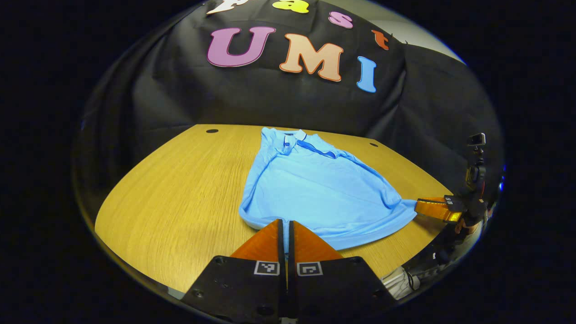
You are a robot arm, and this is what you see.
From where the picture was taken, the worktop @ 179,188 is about 21.4 cm away.
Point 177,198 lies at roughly 19.1 cm from the camera.
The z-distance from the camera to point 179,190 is 20.9 cm.
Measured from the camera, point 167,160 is 28.8 cm away.
